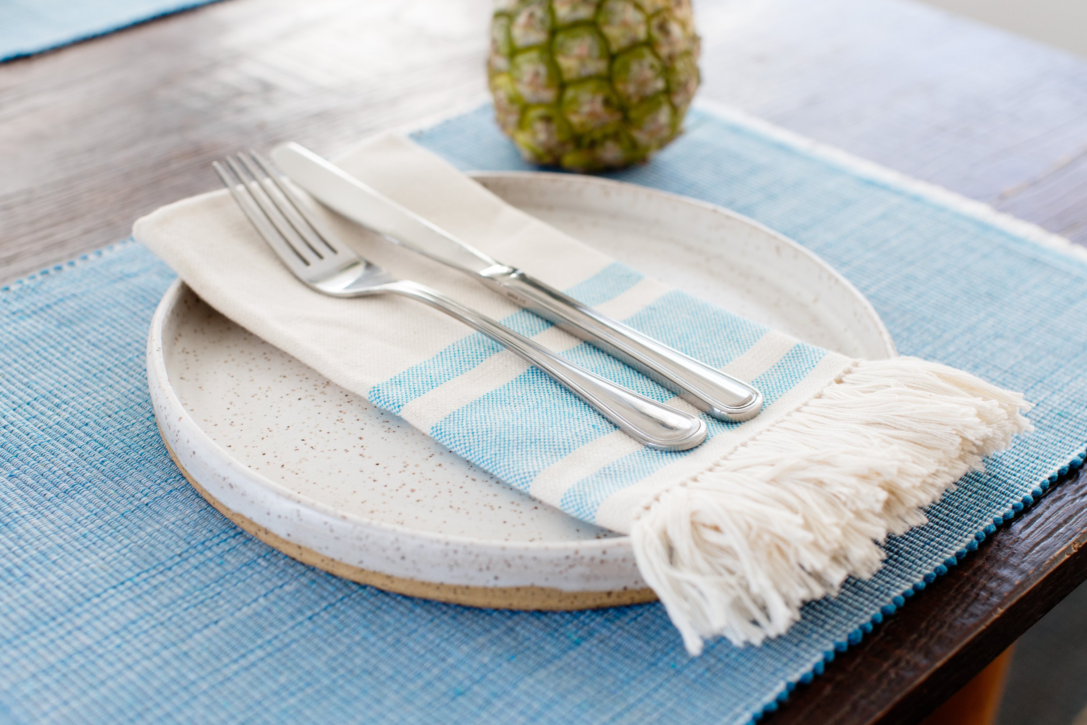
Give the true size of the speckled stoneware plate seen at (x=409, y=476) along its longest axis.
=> 0.199m
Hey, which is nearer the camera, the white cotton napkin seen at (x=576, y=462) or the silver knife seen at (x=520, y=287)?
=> the white cotton napkin
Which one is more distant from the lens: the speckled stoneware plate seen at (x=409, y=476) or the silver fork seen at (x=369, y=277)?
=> the silver fork
